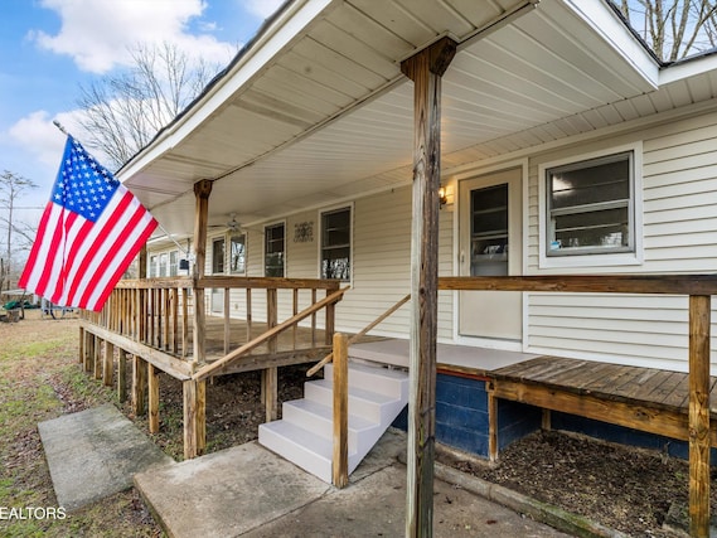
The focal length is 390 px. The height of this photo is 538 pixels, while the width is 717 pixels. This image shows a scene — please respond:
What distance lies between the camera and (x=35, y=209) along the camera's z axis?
87.2 feet

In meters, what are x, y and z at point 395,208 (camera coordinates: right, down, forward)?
(0.53, -0.88, 5.70)

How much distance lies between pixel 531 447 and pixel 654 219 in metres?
2.30

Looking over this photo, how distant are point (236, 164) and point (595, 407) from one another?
400 cm

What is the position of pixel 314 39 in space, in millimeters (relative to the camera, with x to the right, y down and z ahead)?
(-240, -1245, 2111)

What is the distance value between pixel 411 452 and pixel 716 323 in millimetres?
2818

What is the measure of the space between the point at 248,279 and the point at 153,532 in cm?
216

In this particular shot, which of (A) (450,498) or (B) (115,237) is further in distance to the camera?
(B) (115,237)

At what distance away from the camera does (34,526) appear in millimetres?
2813

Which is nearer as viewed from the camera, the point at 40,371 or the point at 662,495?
the point at 662,495

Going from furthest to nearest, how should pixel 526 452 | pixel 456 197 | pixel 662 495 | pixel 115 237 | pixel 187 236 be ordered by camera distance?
pixel 187 236 → pixel 456 197 → pixel 115 237 → pixel 526 452 → pixel 662 495

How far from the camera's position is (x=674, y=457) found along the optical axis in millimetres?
3201

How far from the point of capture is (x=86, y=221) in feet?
12.8

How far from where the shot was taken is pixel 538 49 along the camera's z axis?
2.33m

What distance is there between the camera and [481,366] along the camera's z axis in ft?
11.4

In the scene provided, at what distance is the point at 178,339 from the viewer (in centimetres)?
521

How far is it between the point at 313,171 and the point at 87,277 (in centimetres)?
282

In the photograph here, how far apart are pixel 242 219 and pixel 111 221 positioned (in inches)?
187

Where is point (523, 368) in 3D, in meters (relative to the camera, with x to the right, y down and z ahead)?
(1.44, 0.87, 3.41)

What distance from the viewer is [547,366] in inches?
139

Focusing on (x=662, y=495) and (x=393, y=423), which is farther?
(x=393, y=423)

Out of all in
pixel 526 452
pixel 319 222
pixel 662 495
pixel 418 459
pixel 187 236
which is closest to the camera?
pixel 418 459

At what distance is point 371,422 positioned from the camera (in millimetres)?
3439
